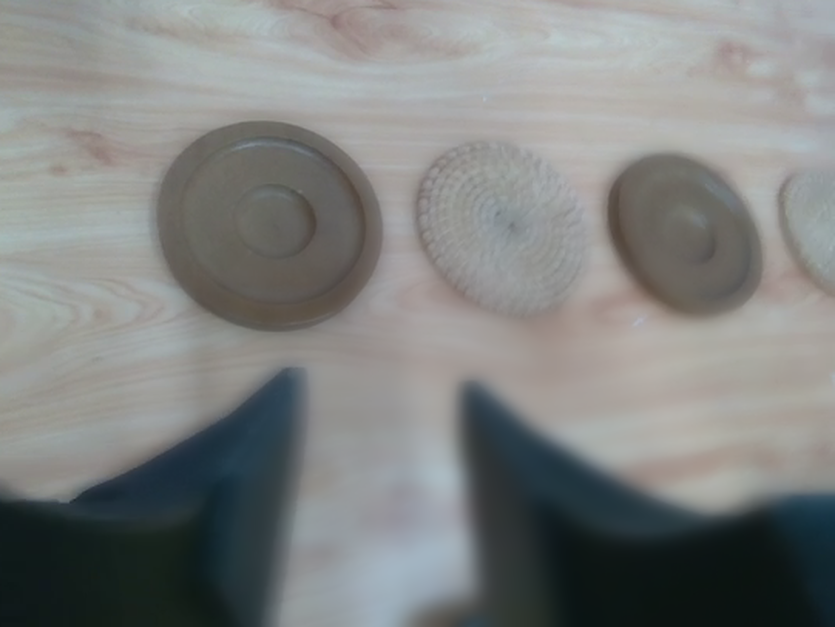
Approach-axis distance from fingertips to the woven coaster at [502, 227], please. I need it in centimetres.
17.4 centimeters.
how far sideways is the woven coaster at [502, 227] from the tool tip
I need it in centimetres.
6.5 centimeters to the right.
